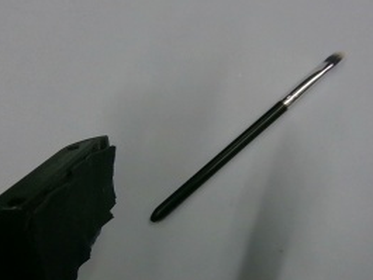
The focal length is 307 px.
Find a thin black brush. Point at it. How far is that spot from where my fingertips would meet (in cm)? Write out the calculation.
Where the fingertips would meet: at (248, 161), depth ≈ 11.4 cm
Thin black brush: at (244, 135), depth ≈ 18.5 cm
Ahead = object depth − fingertip depth = 18.5 − 11.4 = 7.1 cm
Right of the fingertips ≈ 0.3 cm
Down from the fingertips ≈ -1.1 cm
Total distance = √(ahead² + right² + down²) = √(7.1² + 0.3² + (-1.1)²) = 7.2 cm
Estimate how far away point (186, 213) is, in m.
0.176
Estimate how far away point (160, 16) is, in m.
0.222
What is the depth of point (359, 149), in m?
0.180
